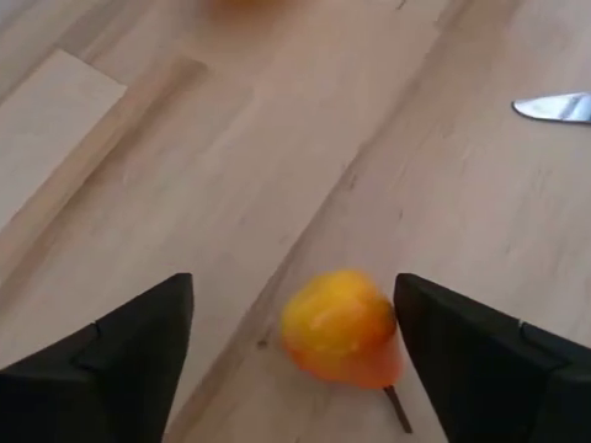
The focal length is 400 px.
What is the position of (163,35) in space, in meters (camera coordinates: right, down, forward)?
(-0.057, -0.080, 0.166)

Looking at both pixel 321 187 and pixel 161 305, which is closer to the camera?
pixel 161 305

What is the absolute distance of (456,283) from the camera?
13.4cm

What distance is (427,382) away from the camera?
0.307 feet

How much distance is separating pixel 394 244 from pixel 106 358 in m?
0.101

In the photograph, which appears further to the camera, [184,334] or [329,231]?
[329,231]

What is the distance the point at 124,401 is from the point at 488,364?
6.3 centimetres

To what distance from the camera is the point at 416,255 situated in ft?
0.448

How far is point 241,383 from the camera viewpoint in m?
0.123

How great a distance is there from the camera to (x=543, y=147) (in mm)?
150

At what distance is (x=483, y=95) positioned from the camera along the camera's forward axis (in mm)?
157

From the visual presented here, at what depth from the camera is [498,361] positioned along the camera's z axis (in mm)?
71

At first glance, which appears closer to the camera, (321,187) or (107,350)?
(107,350)

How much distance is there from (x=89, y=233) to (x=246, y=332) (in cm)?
6.7

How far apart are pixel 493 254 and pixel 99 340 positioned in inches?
4.81

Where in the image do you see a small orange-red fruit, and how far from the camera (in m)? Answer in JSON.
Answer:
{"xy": [342, 326], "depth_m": 0.104}

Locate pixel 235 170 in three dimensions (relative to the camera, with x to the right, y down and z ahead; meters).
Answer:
(-0.022, -0.019, 0.146)

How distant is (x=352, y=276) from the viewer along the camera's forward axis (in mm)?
113
